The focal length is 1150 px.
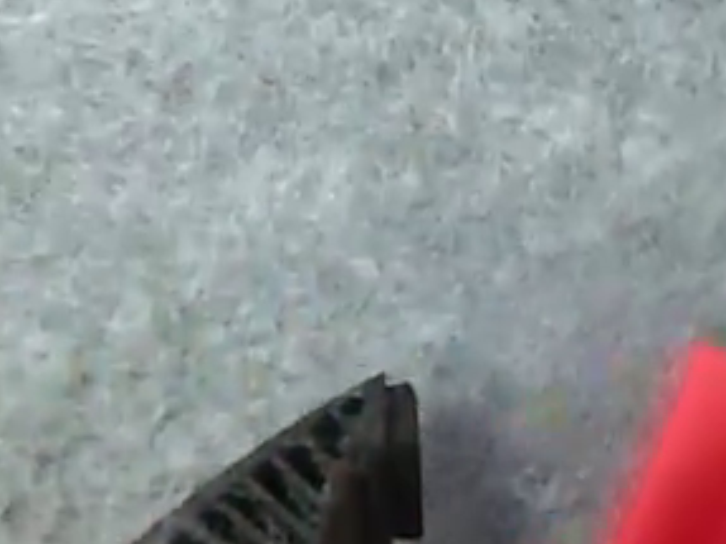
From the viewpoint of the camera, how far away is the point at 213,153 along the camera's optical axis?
0.132 metres

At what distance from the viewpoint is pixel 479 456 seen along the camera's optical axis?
0.124 m

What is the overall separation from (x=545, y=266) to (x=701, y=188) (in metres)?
0.019

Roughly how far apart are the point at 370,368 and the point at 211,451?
0.021 metres

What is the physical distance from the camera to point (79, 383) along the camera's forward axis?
137 millimetres

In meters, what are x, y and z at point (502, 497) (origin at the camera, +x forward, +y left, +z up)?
(0.124, -0.015, -0.024)

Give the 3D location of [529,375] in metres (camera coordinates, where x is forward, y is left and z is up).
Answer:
(0.123, -0.018, -0.011)

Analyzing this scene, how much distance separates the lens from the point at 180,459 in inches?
5.26

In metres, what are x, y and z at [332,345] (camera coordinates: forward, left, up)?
(0.129, 0.003, -0.008)

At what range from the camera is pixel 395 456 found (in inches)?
4.59

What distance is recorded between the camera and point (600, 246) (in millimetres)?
120

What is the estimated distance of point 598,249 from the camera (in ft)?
0.395

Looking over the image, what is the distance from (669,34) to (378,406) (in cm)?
4.9

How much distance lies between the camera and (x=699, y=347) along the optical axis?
11.7 centimetres

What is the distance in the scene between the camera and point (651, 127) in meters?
0.119
